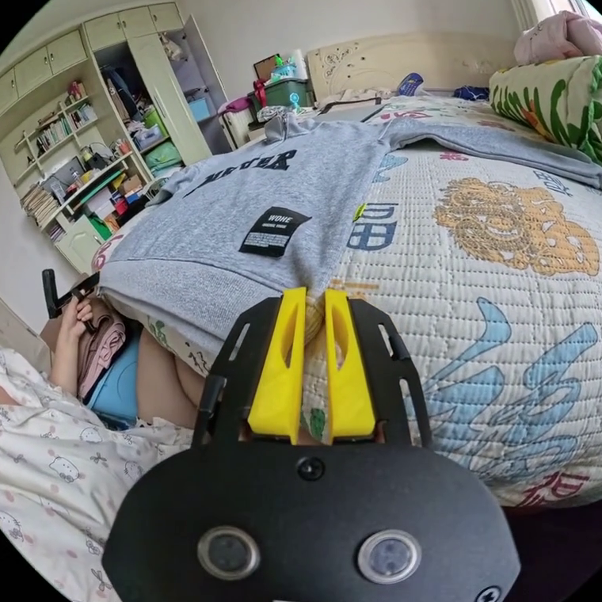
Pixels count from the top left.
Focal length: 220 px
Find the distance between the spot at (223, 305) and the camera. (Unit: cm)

23.6

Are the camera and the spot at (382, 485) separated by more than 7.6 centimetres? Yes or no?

no

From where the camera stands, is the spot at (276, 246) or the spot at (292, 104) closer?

spot at (276, 246)

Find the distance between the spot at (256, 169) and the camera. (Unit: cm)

51.8

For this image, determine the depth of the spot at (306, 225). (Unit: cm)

27.6

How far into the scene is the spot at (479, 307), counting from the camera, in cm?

15.3

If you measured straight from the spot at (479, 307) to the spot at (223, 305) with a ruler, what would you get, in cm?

24.9

